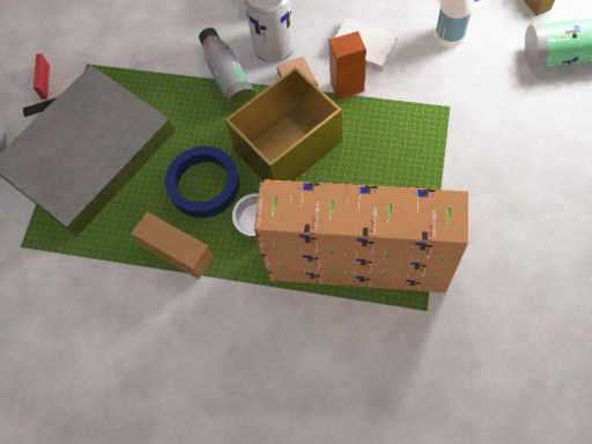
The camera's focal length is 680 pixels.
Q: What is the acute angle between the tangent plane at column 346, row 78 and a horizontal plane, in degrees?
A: 90 degrees.
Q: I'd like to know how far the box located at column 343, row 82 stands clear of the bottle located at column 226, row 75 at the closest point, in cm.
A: 12 centimetres.
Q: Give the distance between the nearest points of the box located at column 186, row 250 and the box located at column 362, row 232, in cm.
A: 8 centimetres.
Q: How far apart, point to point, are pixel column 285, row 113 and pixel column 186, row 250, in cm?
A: 27 centimetres.
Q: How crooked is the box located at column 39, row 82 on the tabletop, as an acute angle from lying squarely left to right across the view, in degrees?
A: 85 degrees.
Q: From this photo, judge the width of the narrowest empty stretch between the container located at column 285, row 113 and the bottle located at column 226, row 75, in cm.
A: 4 centimetres.
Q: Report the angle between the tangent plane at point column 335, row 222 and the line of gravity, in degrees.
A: 90 degrees.
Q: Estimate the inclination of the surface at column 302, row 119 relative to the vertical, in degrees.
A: 90 degrees.
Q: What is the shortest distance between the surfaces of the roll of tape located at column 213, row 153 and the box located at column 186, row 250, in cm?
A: 3 centimetres.
